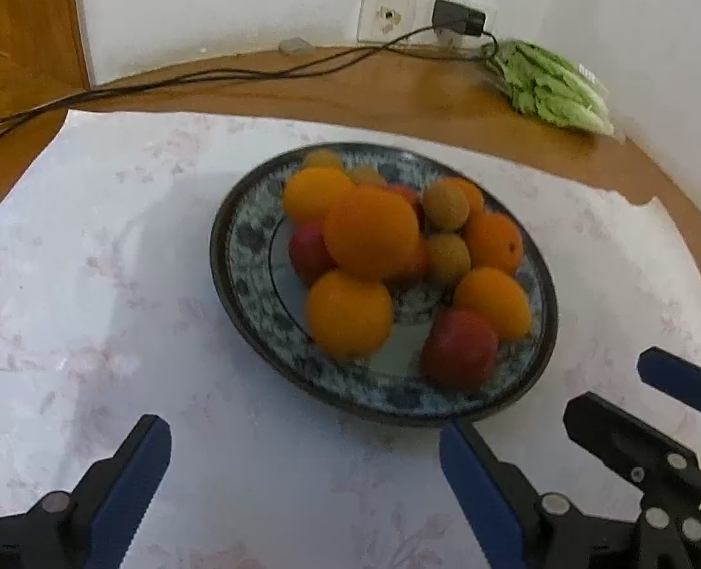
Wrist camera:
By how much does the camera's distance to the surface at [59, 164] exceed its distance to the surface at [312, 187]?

about 0.035 m

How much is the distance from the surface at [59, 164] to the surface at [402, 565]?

about 0.311 m

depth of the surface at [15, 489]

about 0.096 m

